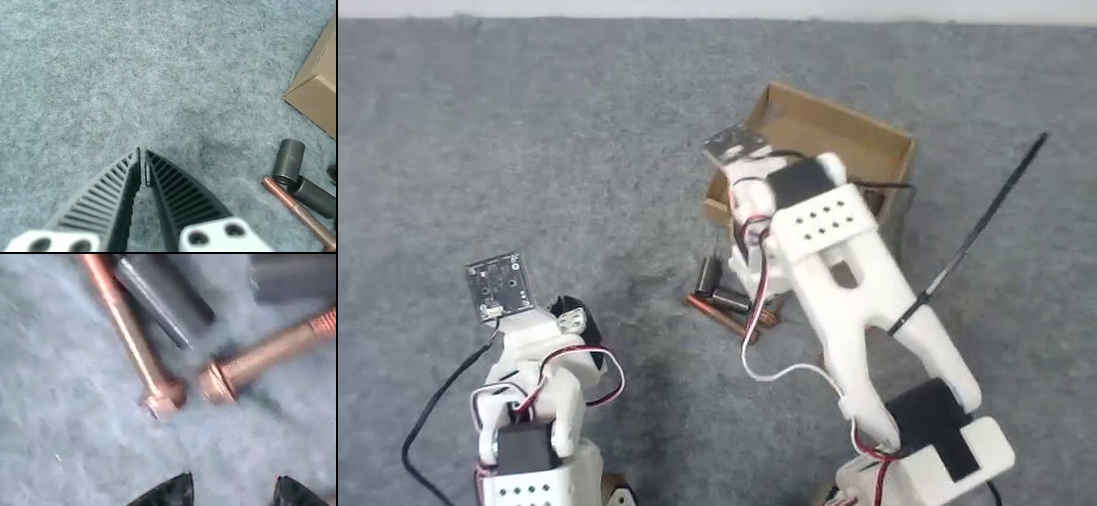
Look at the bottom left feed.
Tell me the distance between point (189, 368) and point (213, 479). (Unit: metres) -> Estimated: 0.048 m.
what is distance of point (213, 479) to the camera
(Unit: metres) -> Estimated at 0.198 m.
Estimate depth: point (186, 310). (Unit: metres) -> Close to 0.179 m.
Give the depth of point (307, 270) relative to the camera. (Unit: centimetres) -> 16.5 cm from the camera.
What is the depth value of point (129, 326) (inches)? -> The depth is 7.2 in.
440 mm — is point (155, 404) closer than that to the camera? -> yes
